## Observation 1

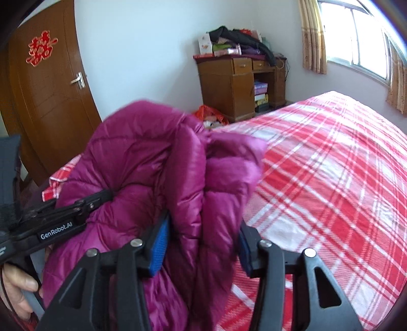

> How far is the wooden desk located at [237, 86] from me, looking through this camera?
Approximately 52.8 in.
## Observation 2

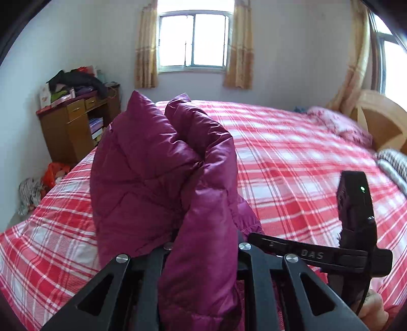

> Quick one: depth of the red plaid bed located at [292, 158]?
Approximately 19.0 in.
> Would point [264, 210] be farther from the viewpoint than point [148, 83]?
no
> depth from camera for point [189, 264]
I'd say 2.6 in.
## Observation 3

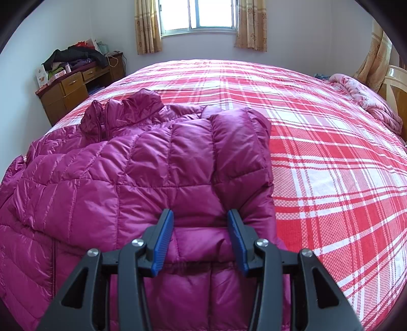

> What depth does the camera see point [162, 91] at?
14.3 in or so.
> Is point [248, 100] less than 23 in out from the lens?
yes
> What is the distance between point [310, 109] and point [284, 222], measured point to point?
Estimated: 13.5 in.
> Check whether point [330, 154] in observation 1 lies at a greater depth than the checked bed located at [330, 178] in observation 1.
yes
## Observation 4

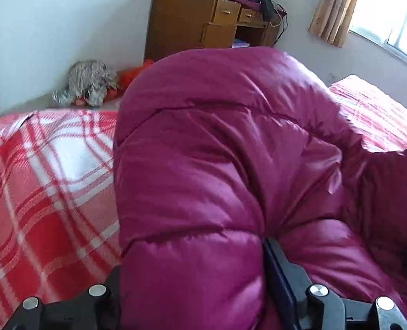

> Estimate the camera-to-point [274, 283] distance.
It's 3.2 in away.
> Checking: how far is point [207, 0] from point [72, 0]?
That's roughly 32.6 in.
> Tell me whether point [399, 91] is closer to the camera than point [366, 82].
no
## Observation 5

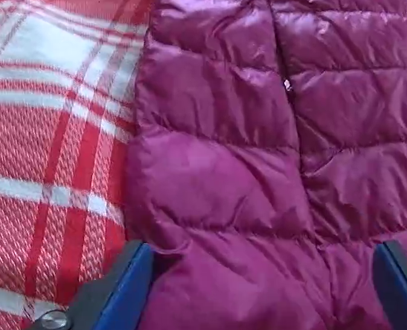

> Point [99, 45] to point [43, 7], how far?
They're about 2.1 in apart.
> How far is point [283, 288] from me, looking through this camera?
That's 5.2 in.
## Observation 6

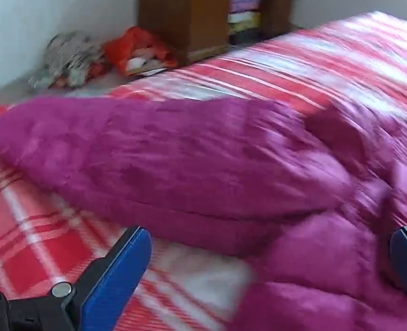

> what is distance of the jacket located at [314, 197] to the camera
Estimated at 7.7 in.
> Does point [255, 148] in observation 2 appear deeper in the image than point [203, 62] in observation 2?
no
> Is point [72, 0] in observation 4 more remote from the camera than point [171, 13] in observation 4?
no
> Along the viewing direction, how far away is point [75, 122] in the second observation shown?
Depth: 43.7 in.
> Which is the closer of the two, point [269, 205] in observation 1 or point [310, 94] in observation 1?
Point [269, 205] in observation 1 is nearer the lens.
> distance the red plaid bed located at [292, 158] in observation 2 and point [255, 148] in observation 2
Estimated: 5.4 in.
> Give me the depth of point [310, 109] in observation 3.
Around 11.5 in.
